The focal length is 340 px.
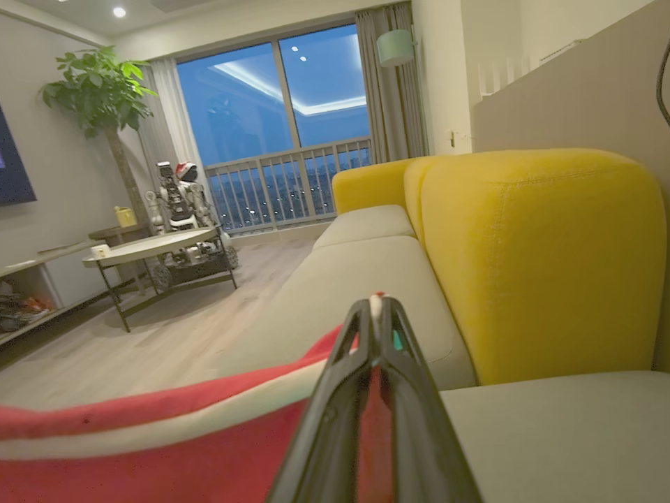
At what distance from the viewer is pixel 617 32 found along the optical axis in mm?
529

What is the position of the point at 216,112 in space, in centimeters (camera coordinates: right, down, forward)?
(-116.1, -137.5, 352.9)

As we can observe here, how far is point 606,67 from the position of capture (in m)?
0.570

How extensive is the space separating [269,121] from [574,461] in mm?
3585

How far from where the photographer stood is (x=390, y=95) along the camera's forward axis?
3017 mm

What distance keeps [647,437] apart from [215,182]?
12.500ft

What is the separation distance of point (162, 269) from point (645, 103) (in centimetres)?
285.8

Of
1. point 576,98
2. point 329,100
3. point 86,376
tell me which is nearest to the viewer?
point 576,98

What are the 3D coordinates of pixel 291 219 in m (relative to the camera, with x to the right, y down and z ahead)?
(-0.438, -0.337, 3.653)

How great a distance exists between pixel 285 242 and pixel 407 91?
5.891 feet

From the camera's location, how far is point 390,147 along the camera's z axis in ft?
10.288

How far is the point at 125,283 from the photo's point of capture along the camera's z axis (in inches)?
108.99

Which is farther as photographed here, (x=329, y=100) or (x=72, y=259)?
(x=329, y=100)

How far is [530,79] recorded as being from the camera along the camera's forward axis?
0.900 meters

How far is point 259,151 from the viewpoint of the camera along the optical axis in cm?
356.2

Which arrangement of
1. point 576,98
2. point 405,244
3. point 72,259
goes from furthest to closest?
point 72,259, point 405,244, point 576,98

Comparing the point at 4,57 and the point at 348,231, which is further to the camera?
the point at 4,57

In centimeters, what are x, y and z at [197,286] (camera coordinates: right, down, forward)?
(-96.3, 24.4, 256.0)

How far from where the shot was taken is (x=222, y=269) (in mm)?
2770

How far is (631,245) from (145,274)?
320.0cm

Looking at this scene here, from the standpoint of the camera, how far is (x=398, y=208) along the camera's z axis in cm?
224.8

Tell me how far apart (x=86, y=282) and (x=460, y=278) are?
2.527 meters

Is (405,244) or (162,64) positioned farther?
(162,64)
